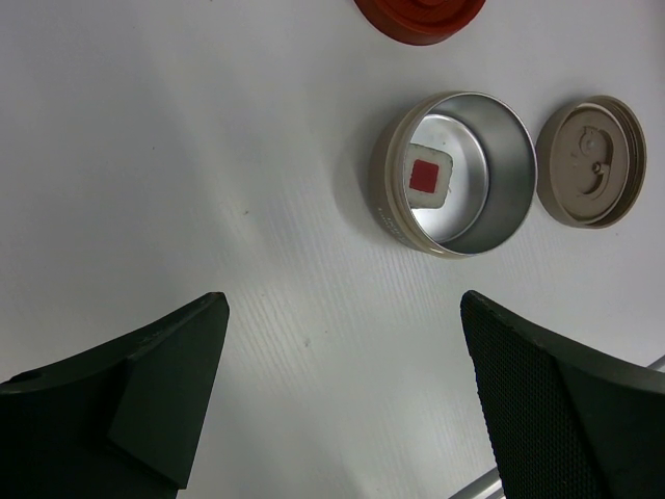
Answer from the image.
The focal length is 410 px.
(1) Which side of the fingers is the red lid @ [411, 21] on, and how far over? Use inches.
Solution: Close to 2.0 in to the right.
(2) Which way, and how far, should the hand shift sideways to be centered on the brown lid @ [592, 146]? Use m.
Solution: My estimate is 0.228 m to the right.
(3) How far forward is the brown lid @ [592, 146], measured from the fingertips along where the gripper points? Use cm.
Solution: Roughly 22.8 cm.
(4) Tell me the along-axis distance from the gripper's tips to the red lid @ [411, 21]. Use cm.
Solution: That'd be 23.0 cm.
